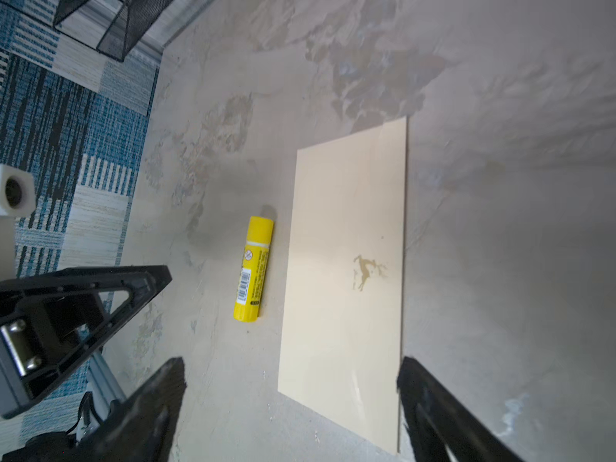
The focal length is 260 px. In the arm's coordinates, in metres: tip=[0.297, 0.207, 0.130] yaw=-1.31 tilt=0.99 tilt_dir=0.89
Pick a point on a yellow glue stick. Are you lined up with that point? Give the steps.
Yellow glue stick: pixel (254, 268)
Where the gripper would land if lowered straight down: (402, 343)
Error right in the image: about -0.132 m
Error up in the image: about 0.058 m
Image right, in the arm's axes = (cos(yaw), sin(yaw)) = (cos(-1.31), sin(-1.31)) = (0.258, -0.966)
Image up, in the arm's axes = (-sin(yaw), cos(yaw)) = (0.966, 0.258)
Move = error right * image right + error up * image up = -0.132 * (0.258, -0.966) + 0.058 * (0.966, 0.258) = (0.022, 0.142) m
Target = tip + move = (0.297, 0.207) + (0.022, 0.142) = (0.319, 0.349) m
Distance to move = sqrt(0.022^2 + 0.142^2) = 0.144 m
Lined up (within 0.02 m)? 0.144 >= 0.02, so no
